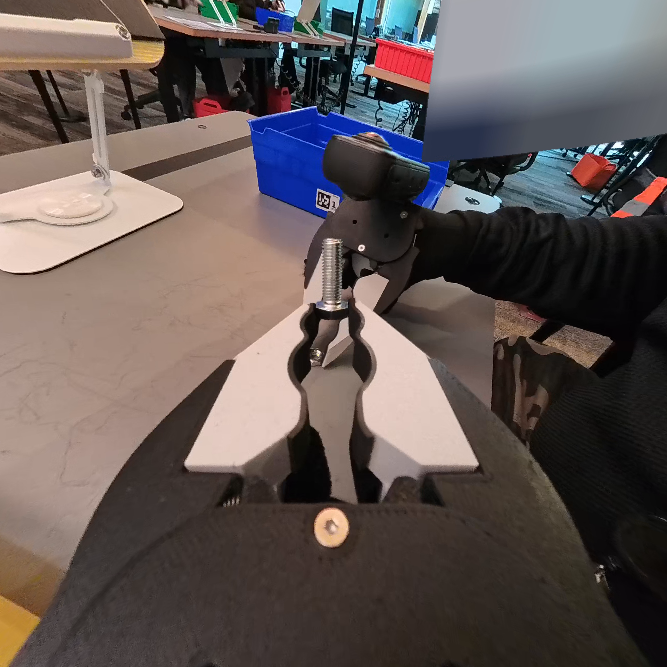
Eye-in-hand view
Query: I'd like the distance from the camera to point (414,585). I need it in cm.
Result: around 4.3 cm
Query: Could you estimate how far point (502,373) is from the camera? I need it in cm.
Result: around 32.2 cm
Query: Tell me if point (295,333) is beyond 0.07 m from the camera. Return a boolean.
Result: true
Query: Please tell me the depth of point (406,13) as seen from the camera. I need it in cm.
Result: around 474.2 cm
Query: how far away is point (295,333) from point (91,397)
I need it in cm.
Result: around 21.4 cm
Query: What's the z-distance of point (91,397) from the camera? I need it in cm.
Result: around 22.0 cm
